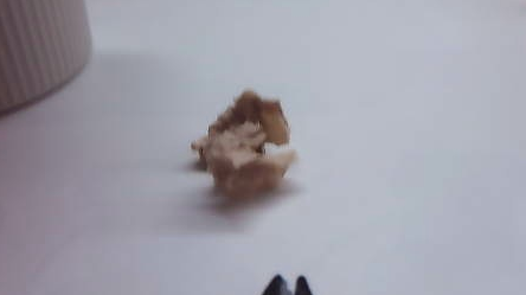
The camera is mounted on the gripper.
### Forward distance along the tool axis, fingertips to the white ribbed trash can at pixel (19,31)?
29 cm.

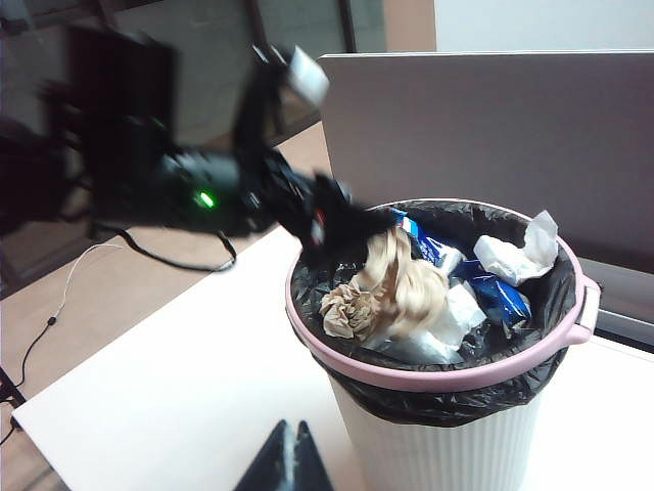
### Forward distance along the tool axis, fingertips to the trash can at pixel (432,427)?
16 cm.

